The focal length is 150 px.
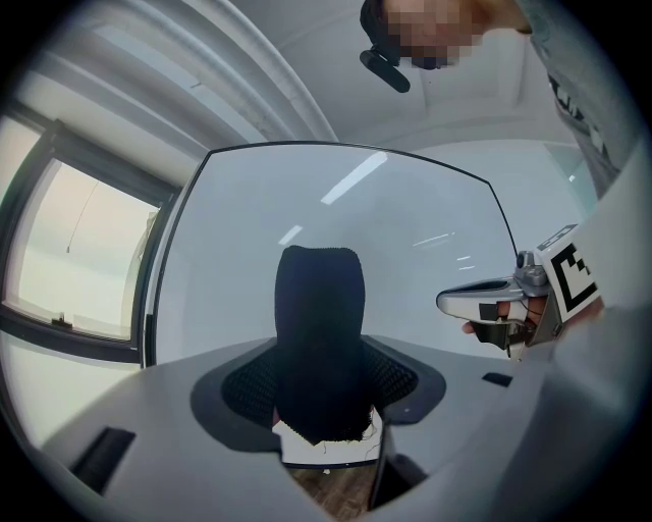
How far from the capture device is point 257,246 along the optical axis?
328 millimetres

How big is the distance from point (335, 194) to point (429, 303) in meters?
0.35

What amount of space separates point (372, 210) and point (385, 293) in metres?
0.20

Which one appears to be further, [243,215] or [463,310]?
[243,215]

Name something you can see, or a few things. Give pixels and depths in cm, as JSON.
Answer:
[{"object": "whiteboard", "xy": [408, 235], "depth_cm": 35.2}, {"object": "eraser", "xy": [319, 306], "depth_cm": 8.9}]

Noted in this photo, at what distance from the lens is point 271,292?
305mm

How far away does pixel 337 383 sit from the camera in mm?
81

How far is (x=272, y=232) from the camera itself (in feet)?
1.10

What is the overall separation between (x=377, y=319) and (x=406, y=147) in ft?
5.18

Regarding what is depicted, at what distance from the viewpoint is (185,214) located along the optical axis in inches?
13.50

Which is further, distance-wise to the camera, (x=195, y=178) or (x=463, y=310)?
(x=195, y=178)

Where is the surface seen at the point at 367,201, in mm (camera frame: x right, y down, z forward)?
(105, -152, 369)

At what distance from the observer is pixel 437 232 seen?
36.0 centimetres

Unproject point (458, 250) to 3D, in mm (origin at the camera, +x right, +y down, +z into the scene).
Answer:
(372, -30, 352)

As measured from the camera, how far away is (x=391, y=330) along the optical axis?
296 millimetres

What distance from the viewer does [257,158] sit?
0.40 metres

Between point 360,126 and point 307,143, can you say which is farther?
point 360,126

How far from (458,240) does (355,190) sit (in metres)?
0.33
